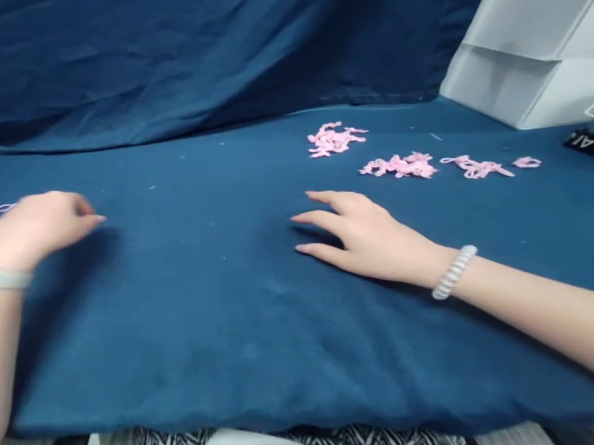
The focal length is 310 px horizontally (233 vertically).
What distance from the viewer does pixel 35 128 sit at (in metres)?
0.544

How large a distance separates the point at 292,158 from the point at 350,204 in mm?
236

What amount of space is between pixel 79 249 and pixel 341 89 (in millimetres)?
648

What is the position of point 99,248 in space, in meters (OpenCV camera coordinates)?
(-0.237, 0.043, 0.334)

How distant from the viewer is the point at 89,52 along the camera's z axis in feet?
1.534

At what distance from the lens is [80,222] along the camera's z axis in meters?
0.266

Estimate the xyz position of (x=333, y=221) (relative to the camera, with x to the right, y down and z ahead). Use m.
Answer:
(0.031, -0.002, 0.313)

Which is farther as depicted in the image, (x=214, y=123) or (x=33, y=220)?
(x=214, y=123)

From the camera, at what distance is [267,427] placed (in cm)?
21.9

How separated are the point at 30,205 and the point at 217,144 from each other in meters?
0.410

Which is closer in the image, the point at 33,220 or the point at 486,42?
the point at 33,220

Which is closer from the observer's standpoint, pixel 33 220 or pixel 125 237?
pixel 33 220

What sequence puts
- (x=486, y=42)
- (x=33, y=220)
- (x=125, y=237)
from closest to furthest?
1. (x=33, y=220)
2. (x=125, y=237)
3. (x=486, y=42)

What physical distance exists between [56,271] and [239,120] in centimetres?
51.8

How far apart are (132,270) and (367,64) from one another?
64.2cm

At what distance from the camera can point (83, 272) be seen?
11.98 inches

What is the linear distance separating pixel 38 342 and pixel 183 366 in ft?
0.460

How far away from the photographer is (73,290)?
0.284 meters

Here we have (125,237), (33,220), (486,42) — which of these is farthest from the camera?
(486,42)

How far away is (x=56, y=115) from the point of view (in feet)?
1.763

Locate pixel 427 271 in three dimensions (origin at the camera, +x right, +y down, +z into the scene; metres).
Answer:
(0.098, 0.050, 0.282)

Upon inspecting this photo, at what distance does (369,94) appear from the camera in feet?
2.252

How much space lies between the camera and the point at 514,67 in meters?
0.561
